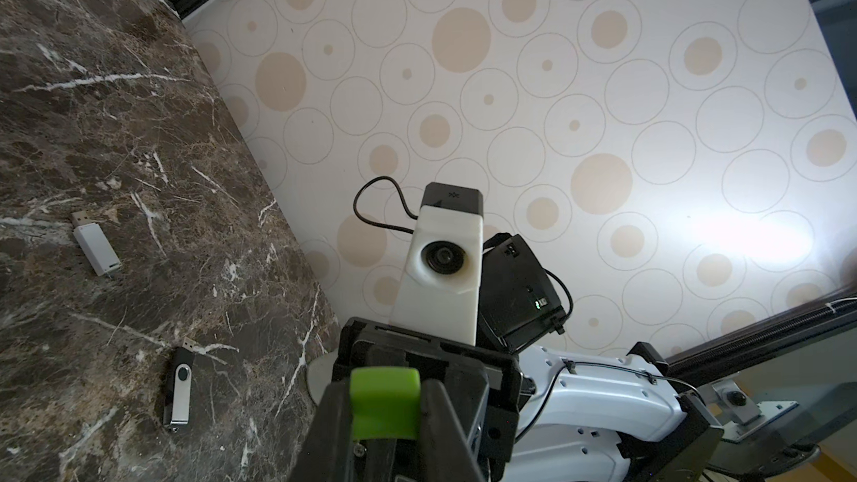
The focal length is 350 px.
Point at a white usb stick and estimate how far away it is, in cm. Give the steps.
Position in the image: (88, 232)
Opposite edges: (76, 212), (111, 272)
Span in pixels = sqrt((111 - 76)^2 + (272 - 212)^2) = 69 px
Actual span: about 5.7 cm
Distance from the camera = focal length * actual span / span in pixels = 350 * 5.7 / 69 = 28.9 cm
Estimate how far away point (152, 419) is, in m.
0.28
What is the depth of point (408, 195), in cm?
68.6
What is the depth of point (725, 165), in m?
0.60
